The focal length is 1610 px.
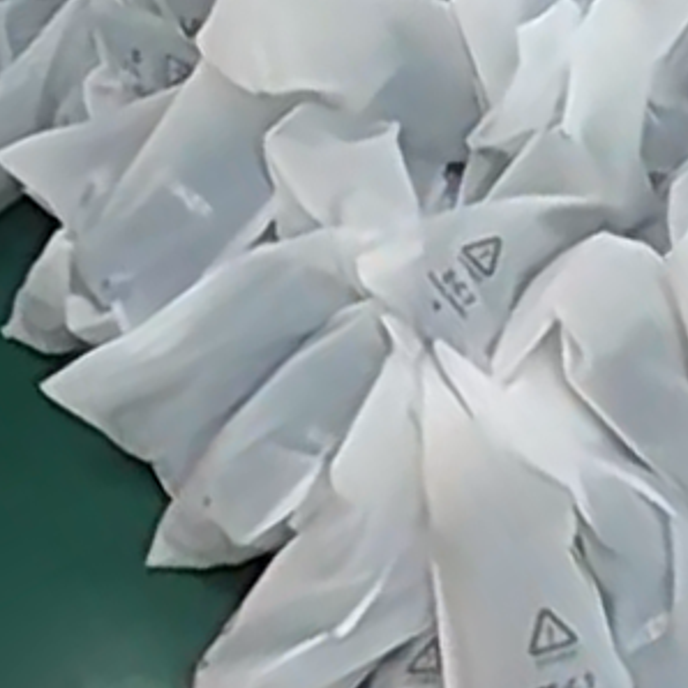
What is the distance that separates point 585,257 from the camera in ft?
1.46

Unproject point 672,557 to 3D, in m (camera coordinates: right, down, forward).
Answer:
(0.083, 0.054, 0.409)

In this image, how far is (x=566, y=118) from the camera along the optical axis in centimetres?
47.6

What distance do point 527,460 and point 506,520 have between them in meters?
0.02

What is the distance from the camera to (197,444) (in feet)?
1.59

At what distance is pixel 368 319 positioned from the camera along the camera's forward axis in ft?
1.58

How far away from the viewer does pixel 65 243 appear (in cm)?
51.6

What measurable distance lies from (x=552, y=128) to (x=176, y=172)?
0.12 meters

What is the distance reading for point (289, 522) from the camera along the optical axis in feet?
1.49

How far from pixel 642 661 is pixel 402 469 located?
0.276ft

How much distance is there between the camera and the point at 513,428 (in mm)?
443

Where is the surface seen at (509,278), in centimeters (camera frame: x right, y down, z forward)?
(4.7, -1.9, 46.2)

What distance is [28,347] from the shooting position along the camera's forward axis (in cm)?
53.6

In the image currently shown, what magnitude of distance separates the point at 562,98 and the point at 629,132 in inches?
0.90

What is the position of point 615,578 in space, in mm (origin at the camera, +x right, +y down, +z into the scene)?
(70, 60, 418)

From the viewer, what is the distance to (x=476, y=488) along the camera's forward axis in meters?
0.44

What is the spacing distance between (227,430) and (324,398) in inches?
1.18

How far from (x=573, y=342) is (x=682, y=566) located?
0.215 feet
